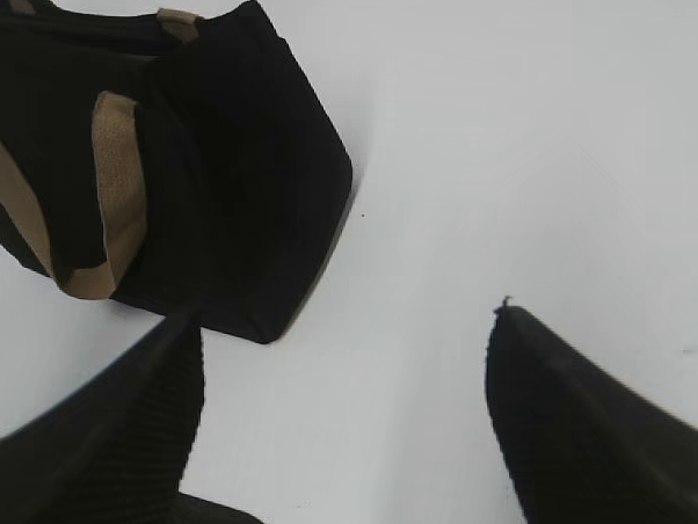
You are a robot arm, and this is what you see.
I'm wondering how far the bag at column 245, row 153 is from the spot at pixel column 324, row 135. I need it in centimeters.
approximately 8.0 centimeters
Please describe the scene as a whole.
A black fabric item with tan straps, which appears to be a bag, lies in the upper left on a plain white surface. Two dark, blurred gripper fingers extend into view from the lower left and lower right, and part of another dark shape is visible at the bottom edge. The rest of the surface is largely empty.
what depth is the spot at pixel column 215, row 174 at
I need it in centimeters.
approximately 30.1 centimeters
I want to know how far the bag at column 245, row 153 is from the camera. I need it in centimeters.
approximately 31.8 centimeters
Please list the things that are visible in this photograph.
Black bag with tan straps, dark gripper fingers, white surface
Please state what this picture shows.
The picture shows a black fabric item with tan straps, apparently a bag, lying on a plain white surface, with dark gripper fingers in the foreground.
